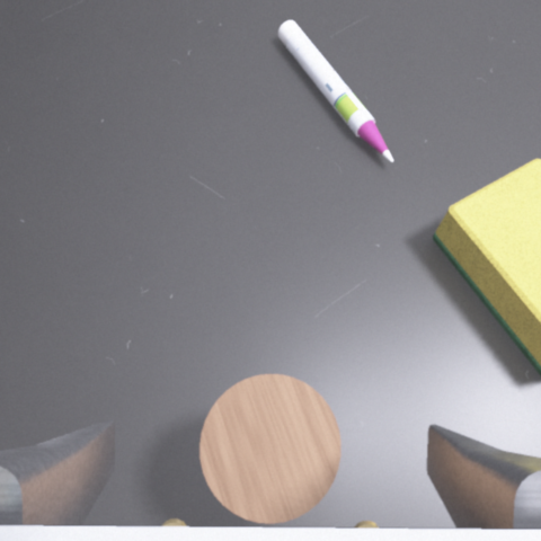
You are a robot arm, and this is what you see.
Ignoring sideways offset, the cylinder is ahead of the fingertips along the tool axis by 3 centimeters.
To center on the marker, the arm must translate right.
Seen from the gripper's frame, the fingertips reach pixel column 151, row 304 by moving 7 centimeters left, 2 centimeters up and 13 centimeters forward.
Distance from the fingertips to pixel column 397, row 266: 16 centimeters.
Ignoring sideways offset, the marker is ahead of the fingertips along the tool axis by 19 centimeters.
